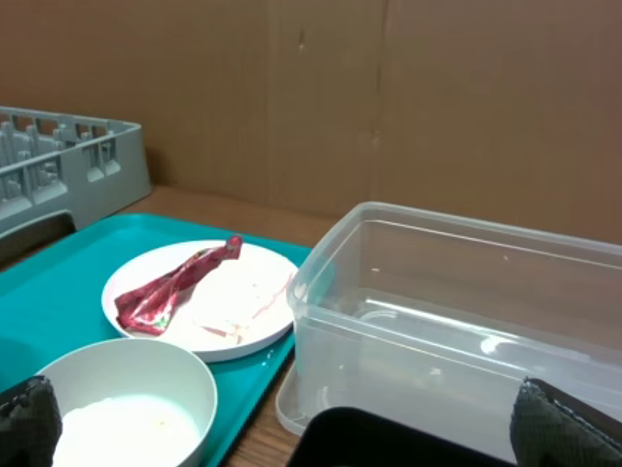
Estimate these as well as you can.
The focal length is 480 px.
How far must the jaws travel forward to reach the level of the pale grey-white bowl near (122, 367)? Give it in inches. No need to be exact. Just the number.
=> 7
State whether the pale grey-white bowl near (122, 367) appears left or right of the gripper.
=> left
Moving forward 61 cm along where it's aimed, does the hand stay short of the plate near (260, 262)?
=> nope
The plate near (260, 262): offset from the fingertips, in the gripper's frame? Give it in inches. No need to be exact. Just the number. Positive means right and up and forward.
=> [-1, -7, 14]
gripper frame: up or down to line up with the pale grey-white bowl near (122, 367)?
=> down
